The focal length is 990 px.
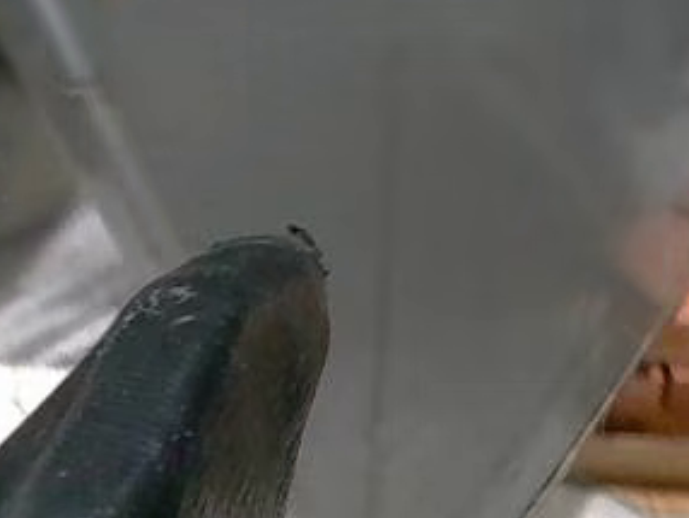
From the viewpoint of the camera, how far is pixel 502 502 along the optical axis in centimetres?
56.5

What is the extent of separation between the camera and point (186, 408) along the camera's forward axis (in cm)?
6.8

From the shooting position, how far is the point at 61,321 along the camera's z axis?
3.670 ft

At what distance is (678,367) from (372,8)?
0.558m

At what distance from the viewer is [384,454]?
0.405 metres

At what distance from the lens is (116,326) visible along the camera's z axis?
3.08 inches

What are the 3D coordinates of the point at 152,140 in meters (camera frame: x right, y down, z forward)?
(-0.046, -0.029, 0.247)

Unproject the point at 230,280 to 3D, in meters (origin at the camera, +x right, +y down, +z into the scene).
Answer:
(-0.009, 0.002, 0.083)

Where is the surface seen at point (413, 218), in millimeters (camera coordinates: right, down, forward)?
(25, -15, 353)

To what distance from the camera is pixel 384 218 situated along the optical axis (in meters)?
0.339

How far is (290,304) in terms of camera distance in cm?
8.9

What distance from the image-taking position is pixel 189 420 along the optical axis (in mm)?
67

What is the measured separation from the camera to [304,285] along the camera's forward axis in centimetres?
9.5
